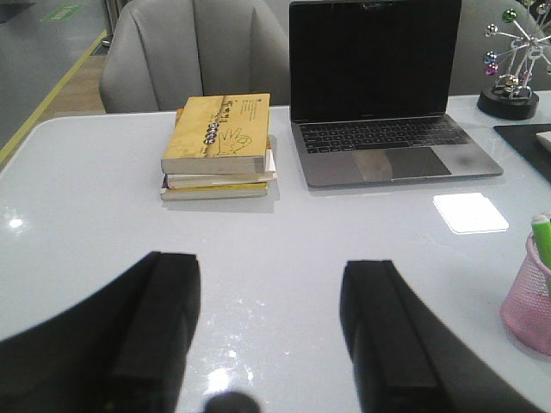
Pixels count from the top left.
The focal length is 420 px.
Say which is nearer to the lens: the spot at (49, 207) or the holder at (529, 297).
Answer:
the holder at (529, 297)
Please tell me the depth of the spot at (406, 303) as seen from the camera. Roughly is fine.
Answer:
93 mm
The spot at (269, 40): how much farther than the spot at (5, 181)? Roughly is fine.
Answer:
372 mm
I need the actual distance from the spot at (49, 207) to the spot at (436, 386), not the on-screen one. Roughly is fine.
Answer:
634 mm
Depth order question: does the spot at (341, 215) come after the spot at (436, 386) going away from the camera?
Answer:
yes
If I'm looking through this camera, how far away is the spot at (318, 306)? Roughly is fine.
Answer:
454 mm
